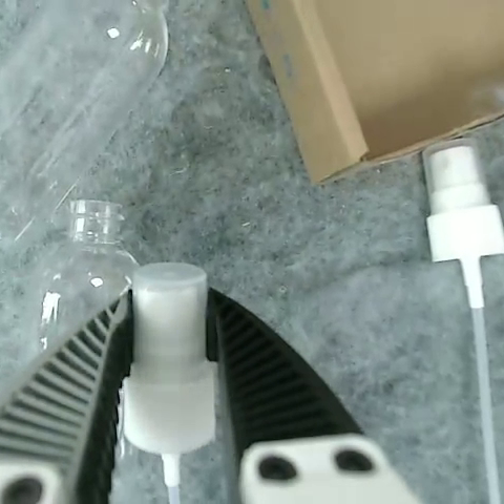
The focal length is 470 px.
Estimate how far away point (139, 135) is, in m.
0.17
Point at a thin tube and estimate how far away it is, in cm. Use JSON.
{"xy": [479, 314], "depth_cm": 16.4}
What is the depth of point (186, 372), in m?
0.12
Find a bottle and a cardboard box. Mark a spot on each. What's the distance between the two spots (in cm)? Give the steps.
Bottle: at (86, 58), depth ≈ 17.3 cm
Cardboard box: at (380, 78), depth ≈ 16.8 cm
Gap across the image ≈ 10.5 cm
Depth gap = 17.3 - 16.8 = 0.5 cm
Total distance = √(gap across the image² + depth gap²) = √(10.5² + 0.5²) = 10.5 cm
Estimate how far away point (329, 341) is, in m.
0.17
